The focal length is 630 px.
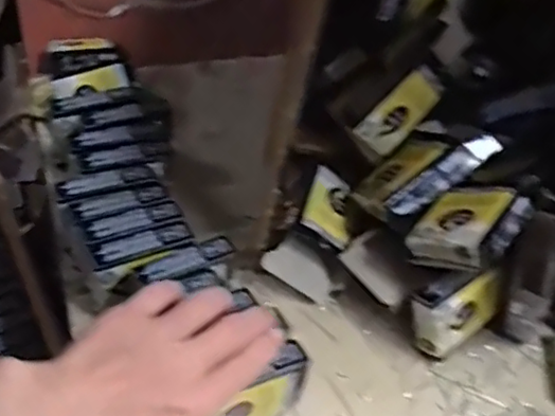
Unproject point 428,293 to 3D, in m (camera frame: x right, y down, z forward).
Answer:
(0.094, 0.057, 0.424)

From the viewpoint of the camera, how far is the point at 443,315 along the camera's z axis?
1.403ft

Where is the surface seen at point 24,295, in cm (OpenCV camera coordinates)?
(-23.2, 8.0, 55.1)

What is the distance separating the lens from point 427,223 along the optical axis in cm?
44.1

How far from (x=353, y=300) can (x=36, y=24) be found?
465mm

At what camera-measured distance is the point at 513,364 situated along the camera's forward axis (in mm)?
461

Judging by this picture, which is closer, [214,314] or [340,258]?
[214,314]

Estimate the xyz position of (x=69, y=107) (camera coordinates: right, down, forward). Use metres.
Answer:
(-0.165, -0.079, 0.491)

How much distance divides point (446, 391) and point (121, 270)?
9.17 inches

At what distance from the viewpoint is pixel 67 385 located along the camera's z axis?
28.2 centimetres

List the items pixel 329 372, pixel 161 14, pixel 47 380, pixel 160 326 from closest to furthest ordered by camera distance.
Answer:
1. pixel 47 380
2. pixel 160 326
3. pixel 329 372
4. pixel 161 14

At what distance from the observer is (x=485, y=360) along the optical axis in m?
0.455

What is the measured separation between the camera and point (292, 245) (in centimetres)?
46.6

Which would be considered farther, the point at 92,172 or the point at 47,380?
the point at 92,172

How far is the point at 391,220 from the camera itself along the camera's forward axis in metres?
0.470

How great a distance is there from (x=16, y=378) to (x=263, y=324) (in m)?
0.143

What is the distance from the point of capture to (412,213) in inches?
18.19

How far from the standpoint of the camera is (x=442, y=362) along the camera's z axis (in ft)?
1.481

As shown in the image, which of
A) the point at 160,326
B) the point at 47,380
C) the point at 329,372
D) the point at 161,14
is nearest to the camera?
the point at 47,380

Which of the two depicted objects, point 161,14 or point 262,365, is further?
point 161,14

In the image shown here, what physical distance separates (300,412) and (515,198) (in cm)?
19.5

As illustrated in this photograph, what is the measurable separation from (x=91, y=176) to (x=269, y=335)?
0.605 feet

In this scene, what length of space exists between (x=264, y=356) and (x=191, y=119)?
0.310 metres
